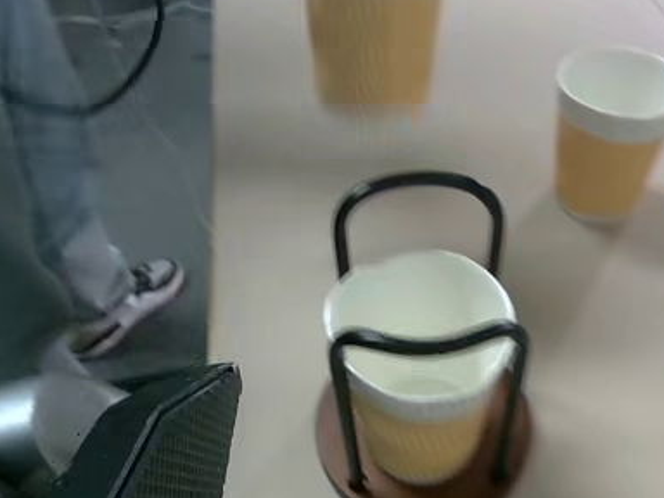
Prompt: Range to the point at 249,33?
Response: About 23.5 inches.

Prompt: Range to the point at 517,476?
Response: About 11.7 inches.

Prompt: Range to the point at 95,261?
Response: About 44.2 inches.

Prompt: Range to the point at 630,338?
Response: About 13.7 inches.

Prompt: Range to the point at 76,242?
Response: About 41.3 inches.

